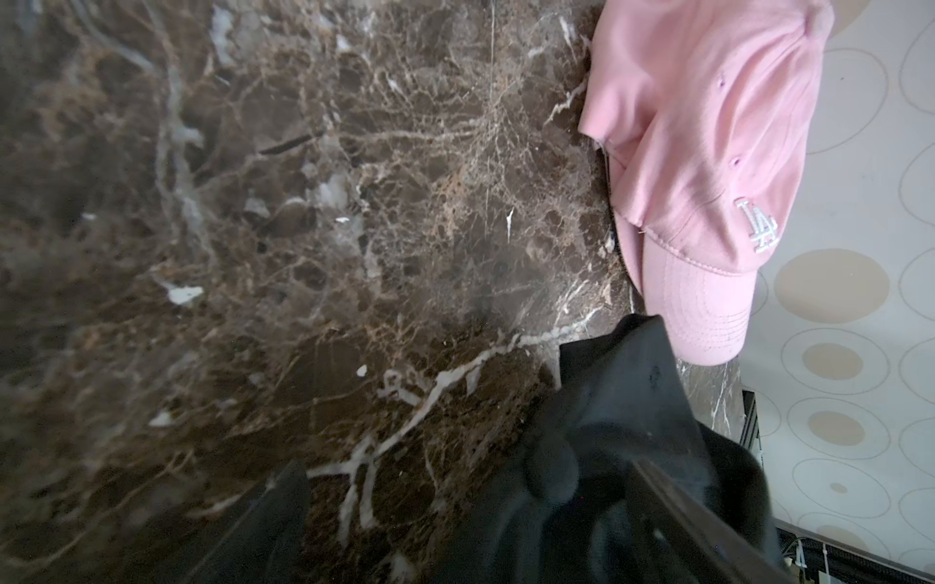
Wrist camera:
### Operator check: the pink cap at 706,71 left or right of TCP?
The pink cap at 706,71? right.

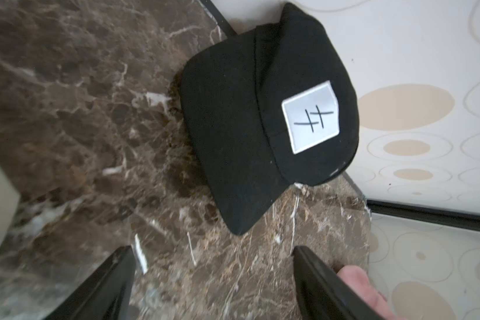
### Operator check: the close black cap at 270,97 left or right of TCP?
The close black cap at 270,97? right.

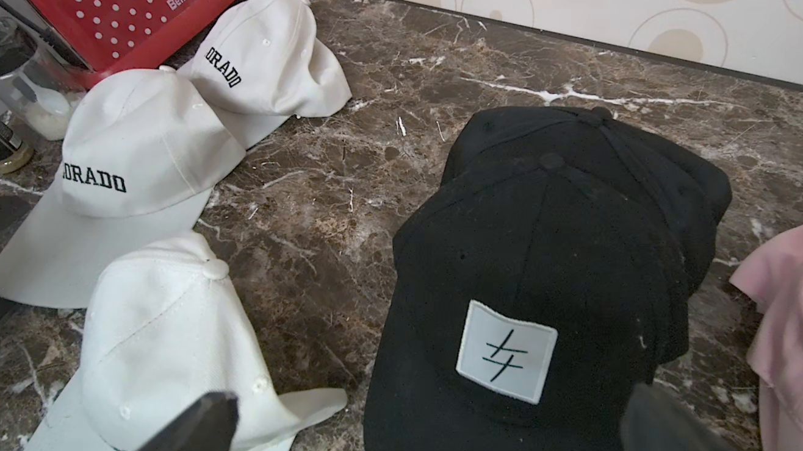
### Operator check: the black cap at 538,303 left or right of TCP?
The black cap at 538,303? right.

